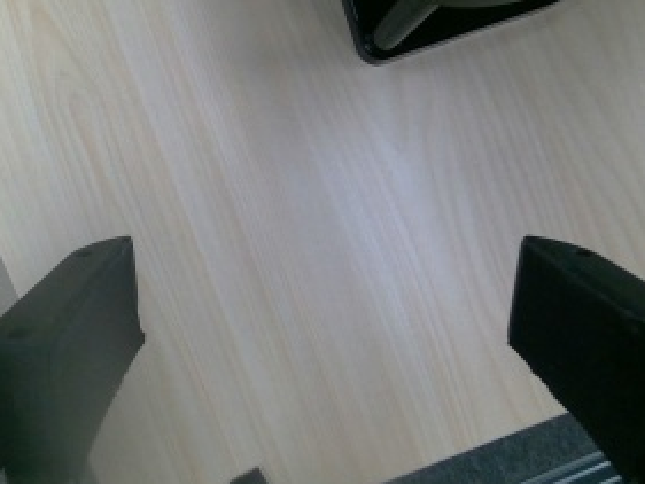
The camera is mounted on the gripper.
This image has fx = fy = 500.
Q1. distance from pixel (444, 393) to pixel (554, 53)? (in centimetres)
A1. 21.2

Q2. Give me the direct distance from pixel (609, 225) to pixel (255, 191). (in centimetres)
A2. 21.5

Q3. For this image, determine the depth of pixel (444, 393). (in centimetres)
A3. 31.6

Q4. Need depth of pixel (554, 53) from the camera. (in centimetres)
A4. 29.9

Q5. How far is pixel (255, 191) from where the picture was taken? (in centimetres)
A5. 28.5

